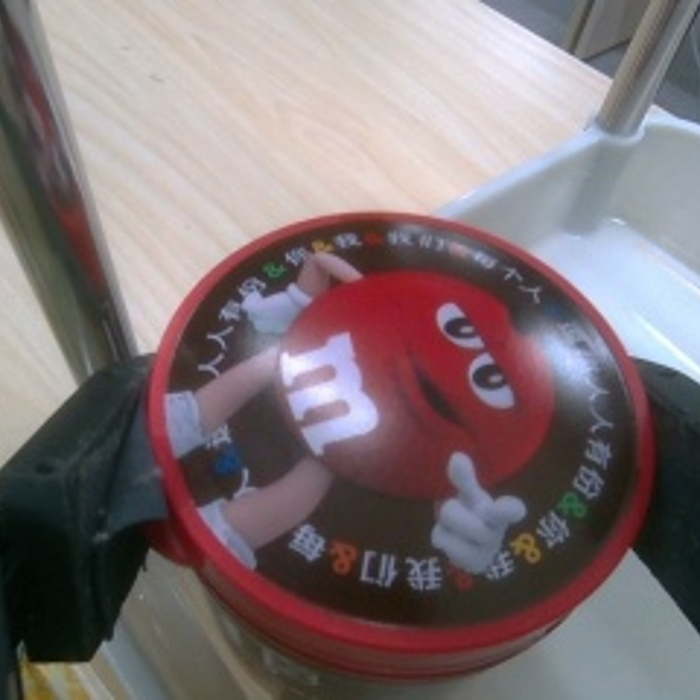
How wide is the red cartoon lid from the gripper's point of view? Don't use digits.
six centimetres
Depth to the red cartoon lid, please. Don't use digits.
eight centimetres
